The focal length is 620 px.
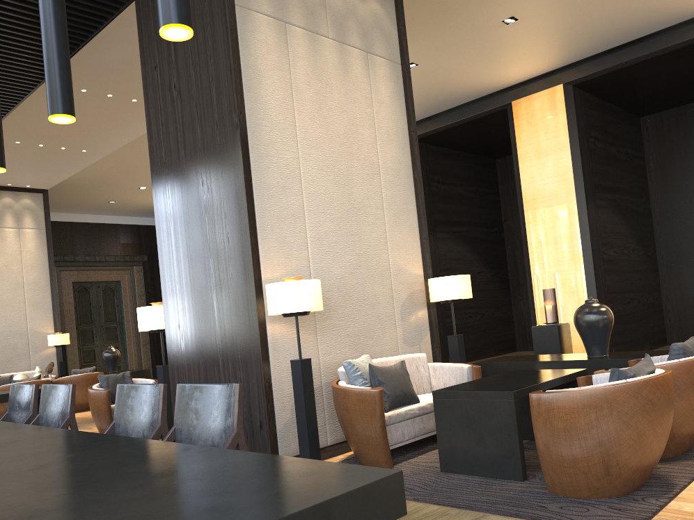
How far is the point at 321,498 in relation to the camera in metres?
1.12

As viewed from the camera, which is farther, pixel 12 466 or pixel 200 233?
pixel 200 233

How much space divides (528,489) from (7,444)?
2558 mm

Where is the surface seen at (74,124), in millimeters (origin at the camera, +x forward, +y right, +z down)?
(8843, -3854, -1921)

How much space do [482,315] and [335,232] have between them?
7.78m

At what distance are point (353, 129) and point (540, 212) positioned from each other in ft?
16.7

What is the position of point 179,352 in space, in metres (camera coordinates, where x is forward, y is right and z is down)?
(4.98, -1.37, 0.76)

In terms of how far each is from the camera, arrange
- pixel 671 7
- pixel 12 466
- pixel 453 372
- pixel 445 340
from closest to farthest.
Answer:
pixel 12 466, pixel 453 372, pixel 671 7, pixel 445 340

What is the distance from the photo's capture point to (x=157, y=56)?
516cm

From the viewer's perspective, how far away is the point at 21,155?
392 inches

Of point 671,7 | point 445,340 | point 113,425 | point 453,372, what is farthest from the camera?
point 445,340

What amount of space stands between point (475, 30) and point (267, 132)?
4.21 meters

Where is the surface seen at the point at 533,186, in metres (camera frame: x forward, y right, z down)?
(9.59, 2.87, -1.12)

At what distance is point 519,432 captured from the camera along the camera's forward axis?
350cm

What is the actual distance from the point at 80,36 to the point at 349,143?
2846 millimetres

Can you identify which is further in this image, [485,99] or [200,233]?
[485,99]

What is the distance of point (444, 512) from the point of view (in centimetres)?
306

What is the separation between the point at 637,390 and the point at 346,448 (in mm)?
2412

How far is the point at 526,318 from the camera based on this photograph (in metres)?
12.8

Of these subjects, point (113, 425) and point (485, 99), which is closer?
point (113, 425)

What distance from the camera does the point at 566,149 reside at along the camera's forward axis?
30.3 ft

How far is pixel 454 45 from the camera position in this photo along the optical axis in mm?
8101

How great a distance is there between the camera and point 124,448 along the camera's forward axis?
1881mm
